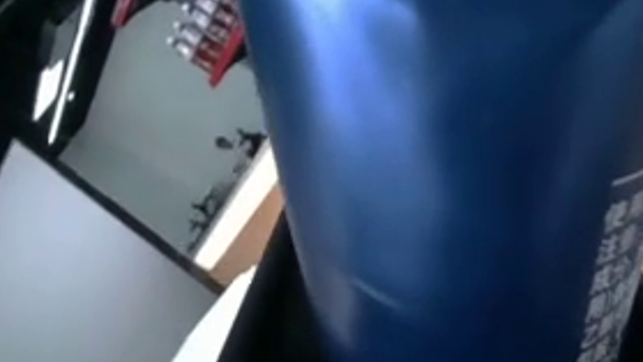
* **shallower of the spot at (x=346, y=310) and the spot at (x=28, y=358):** The spot at (x=346, y=310)
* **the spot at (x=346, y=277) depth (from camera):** 61 millimeters
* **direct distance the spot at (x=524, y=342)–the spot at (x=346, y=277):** 15 millimeters
